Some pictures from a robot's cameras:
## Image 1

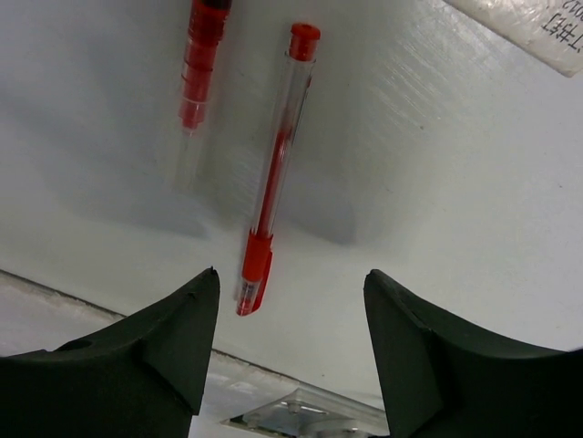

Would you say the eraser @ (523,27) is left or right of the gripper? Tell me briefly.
Right.

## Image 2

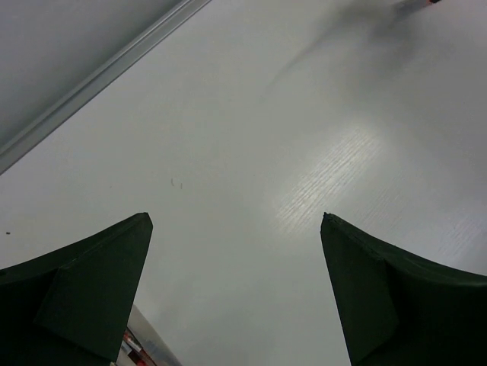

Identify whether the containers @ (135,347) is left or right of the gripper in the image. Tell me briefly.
left

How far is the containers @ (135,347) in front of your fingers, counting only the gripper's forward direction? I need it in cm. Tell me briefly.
About 1.1 cm along the axis.

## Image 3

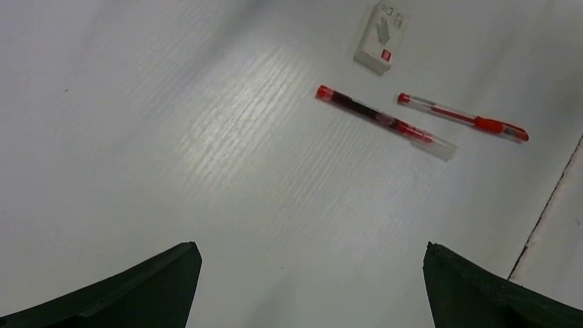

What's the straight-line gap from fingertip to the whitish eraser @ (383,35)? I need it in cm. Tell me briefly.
Around 25.1 cm to the whitish eraser @ (383,35).

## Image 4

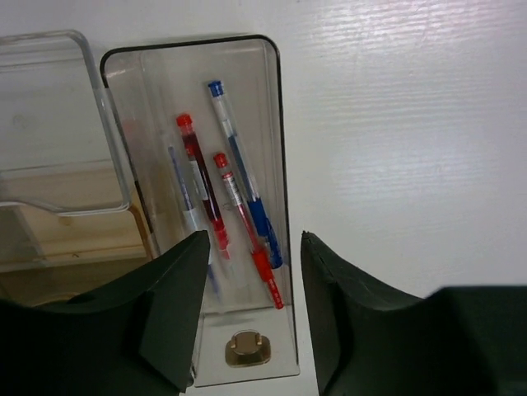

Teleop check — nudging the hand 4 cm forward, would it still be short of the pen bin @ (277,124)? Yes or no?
yes

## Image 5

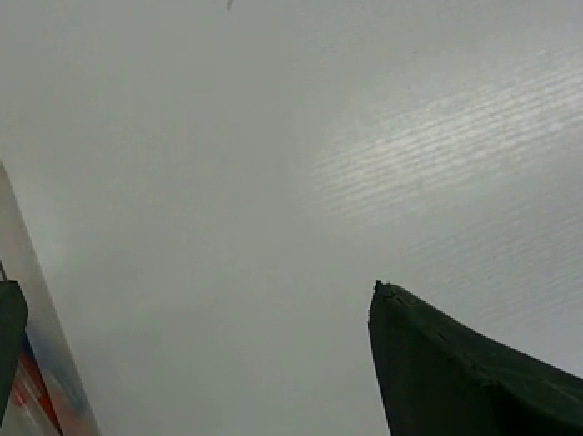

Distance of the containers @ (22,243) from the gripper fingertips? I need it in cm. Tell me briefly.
Approximately 27.9 cm.

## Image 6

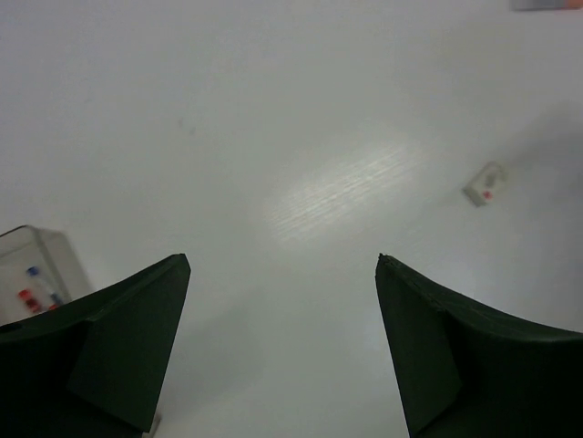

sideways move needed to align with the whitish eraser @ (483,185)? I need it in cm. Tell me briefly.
Maybe 24.0 cm right.

